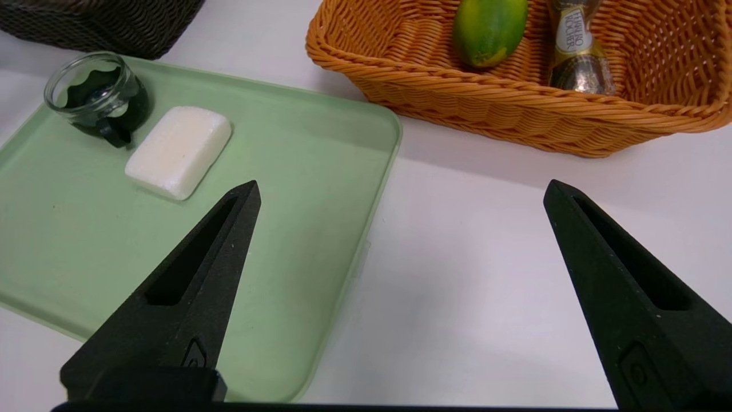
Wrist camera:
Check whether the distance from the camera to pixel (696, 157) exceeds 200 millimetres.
Yes.
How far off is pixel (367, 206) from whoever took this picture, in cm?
Approx. 31.2 centimetres.
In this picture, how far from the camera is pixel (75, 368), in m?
Approx. 0.058 metres.
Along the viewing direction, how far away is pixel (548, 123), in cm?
Approx. 27.5 centimetres.
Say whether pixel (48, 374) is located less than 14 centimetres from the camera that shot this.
No.
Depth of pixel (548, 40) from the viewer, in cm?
Approx. 36.0 centimetres.
